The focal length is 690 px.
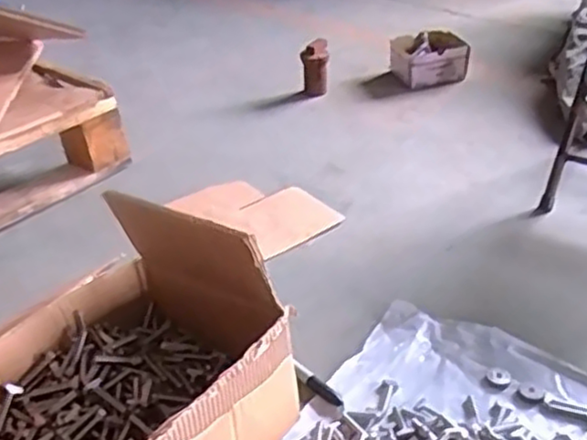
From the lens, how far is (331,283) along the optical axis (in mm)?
1106

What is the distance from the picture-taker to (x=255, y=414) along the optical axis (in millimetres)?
750

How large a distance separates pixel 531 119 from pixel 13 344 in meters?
1.229

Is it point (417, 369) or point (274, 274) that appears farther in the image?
point (274, 274)

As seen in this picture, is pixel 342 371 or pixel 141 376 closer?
pixel 141 376

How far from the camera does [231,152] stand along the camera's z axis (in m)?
1.496

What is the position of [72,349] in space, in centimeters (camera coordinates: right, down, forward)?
(-26.4, 15.4, 82.9)

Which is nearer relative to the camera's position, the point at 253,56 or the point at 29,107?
the point at 29,107

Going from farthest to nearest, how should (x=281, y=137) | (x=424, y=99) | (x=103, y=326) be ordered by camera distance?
(x=424, y=99) → (x=281, y=137) → (x=103, y=326)

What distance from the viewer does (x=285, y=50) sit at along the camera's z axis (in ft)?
6.455

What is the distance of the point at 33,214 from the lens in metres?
1.334

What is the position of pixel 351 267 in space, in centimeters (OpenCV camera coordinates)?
(9.5, 7.9, 114.1)

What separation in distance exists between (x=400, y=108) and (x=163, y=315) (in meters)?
0.932

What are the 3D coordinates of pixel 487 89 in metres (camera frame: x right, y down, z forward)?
(0.479, -0.322, 1.712)

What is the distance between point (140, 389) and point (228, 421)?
0.433ft

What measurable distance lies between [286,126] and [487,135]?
0.450 meters

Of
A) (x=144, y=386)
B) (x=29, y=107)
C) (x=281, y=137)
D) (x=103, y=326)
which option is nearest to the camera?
(x=144, y=386)

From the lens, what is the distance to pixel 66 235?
128.5cm

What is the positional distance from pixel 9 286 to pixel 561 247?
0.936 m

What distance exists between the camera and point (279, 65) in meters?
1.917

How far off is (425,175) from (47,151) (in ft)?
2.631

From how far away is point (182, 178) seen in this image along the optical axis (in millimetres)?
1447

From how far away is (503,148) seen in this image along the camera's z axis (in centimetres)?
146.5
